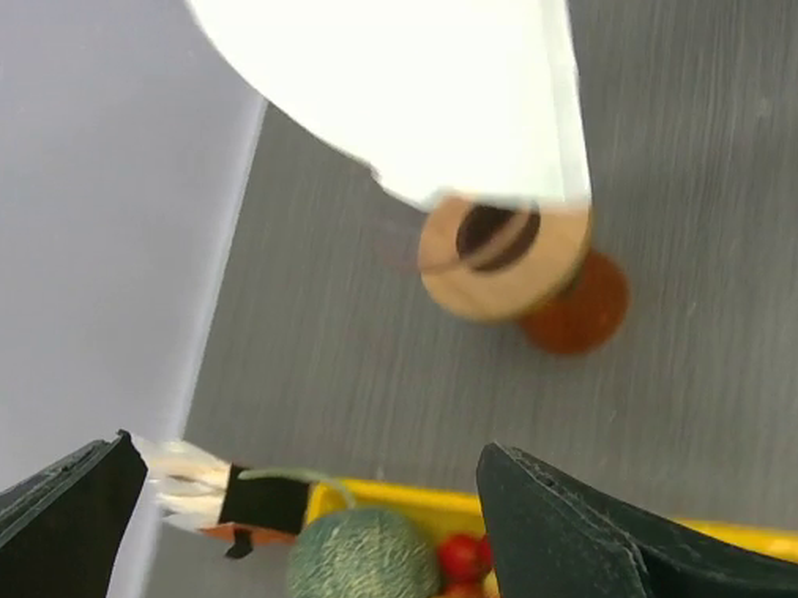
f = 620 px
How far must I translate sideways so my jaws align with the paper seen at [451, 95]?
1: 1.5 inches to the right
2: 1.5 inches to the left
1: 1.5 inches to the right

How much does the wrist need to advance for the fingertips to be even with the paper seen at [451, 95]?
1: 0.9 inches
2: 3.0 inches
3: 5.5 inches
4: 1.7 inches
2: 3.0 inches

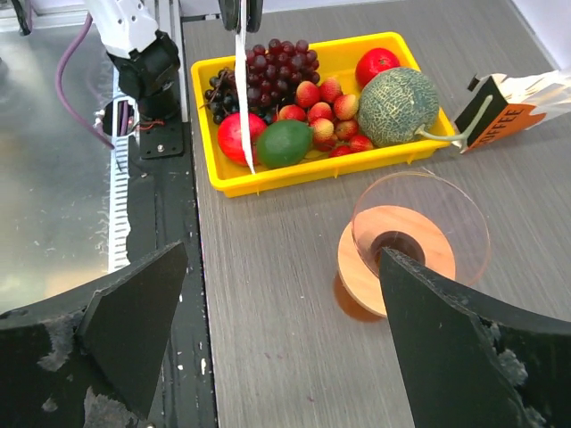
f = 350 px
How far must I translate sideways so my jaws align with the melon?
1: 6.2 inches to the right
2: 6.2 inches to the left
1: 6.2 inches to the right

How much does the wrist need to advance for the fingertips to be even with the melon?
1: 8.8 inches
2: 5.7 inches
3: 13.4 inches
3: 13.4 inches

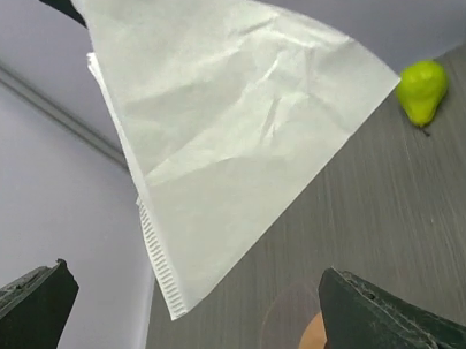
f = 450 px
How far must I translate sideways so my jaws align with the paper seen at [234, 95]? In inches, please.
0.5 inches to the right

How much does the wrist need to advance for the fingertips to be even with the paper?
1: 1.9 inches
2: 2.8 inches
1: 1.9 inches

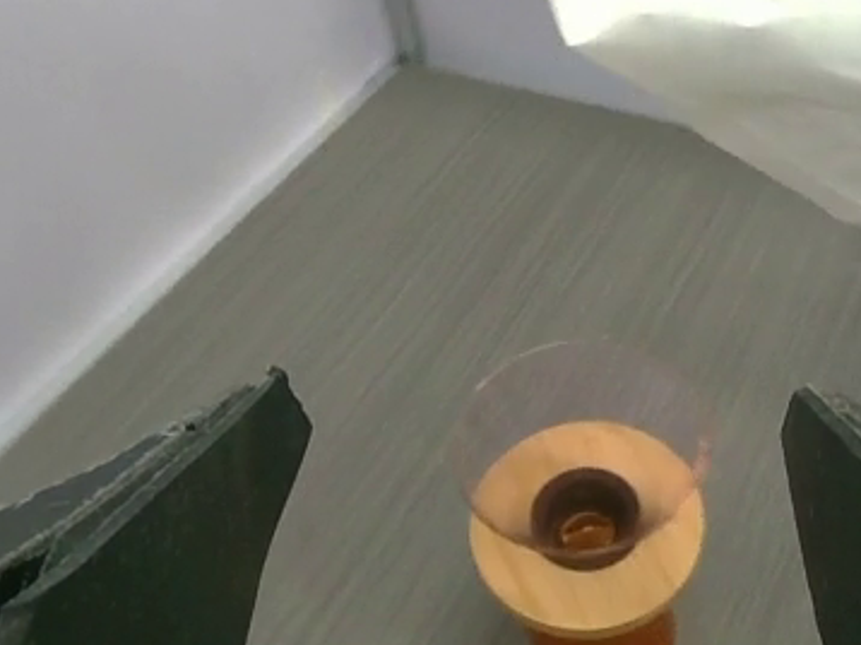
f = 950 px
How far must I translate sideways so my jaws align with the paper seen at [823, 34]?
1: 2.3 inches to the left
2: 2.3 inches to the right
2: 2.3 inches to the right

How much does the wrist need to advance for the fingertips to be even with the paper?
1: 5.8 inches
2: 1.8 inches
3: 3.3 inches
4: 10.4 inches
3: 3.3 inches

